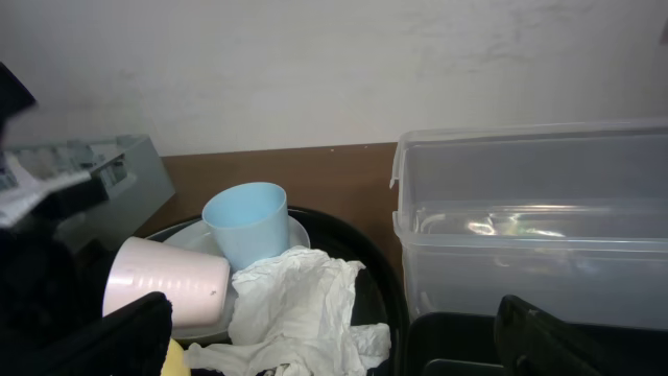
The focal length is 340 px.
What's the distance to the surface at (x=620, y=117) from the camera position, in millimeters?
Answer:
approx. 530 millimeters
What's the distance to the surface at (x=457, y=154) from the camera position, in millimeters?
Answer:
approx. 362 millimeters
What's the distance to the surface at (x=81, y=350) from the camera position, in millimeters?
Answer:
approx. 63 millimeters
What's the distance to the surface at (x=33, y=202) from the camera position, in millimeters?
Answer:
approx. 238 millimeters
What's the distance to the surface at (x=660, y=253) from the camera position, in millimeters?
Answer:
approx. 187 millimeters
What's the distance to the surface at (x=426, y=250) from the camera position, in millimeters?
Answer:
approx. 216 millimeters
